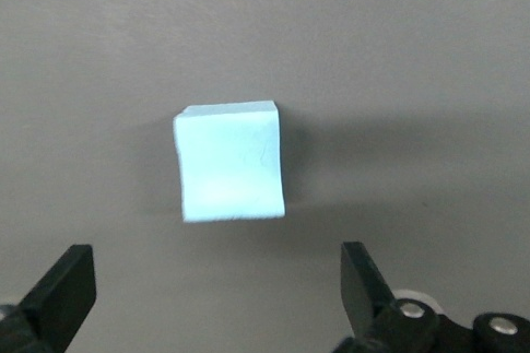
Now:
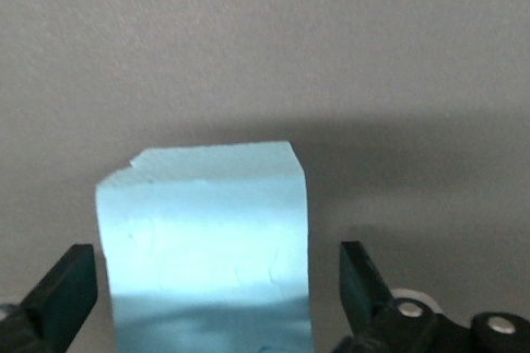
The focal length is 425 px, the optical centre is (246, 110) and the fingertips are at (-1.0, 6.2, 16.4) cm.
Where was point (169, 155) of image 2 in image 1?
[206, 107]
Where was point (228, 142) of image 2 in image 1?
[237, 101]
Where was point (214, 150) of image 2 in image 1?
[230, 105]
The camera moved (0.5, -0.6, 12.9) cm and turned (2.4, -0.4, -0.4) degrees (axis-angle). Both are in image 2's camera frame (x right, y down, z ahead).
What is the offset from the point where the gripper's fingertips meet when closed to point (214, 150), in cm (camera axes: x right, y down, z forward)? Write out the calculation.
Same point in image 1: (230, 105)
Lens distortion: small
Corrected for the turn = (230, 105) rotated by (-2.4, 0.4, 0.4) degrees = (233, 123)
Parallax in y = 123 - 150 = -27 px
Pixels from centre = 123 - 110 = 13 px
Depth = (focal length · move down - pixels from centre · move ahead) / parallax = (425 · (-0.6) - 13 · 12.9) / (-27) = (-255 - 167.7) / (-27) = -422.7 / (-27) = 15.7 cm
Right of the camera = (x - centre x) · depth / focal length = (214 - 246) · 15.7 / 425 = -1.2 cm
Down from the camera = (y - centre y) · depth / focal length = (150 - 110) · 15.7 / 425 = 1.5 cm
From the fingertips = (right, down, depth) - fingertips = (-1.2, 1.5, 15.7) - (-1.0, 6.2, 16.4) = (-0.2, -4.7, -0.7) cm
Between the fingers? no
